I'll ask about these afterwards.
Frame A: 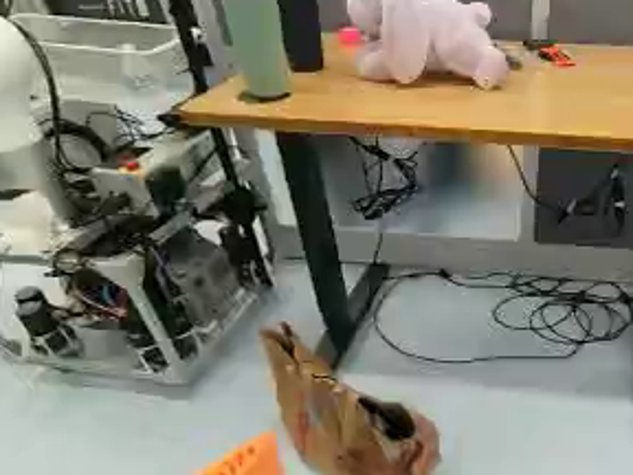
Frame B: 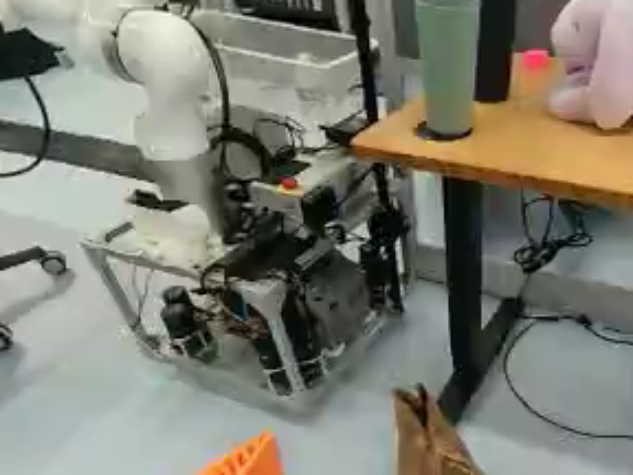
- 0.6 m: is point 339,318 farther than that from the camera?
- Yes.
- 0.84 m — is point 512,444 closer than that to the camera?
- No.
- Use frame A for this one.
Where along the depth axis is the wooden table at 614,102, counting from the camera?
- Approximately 0.88 m.
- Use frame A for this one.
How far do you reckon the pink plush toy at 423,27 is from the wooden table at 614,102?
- Approximately 0.36 m.
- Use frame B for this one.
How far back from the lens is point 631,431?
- Approximately 1.03 m.
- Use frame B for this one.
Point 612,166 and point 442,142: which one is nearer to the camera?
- Point 612,166.
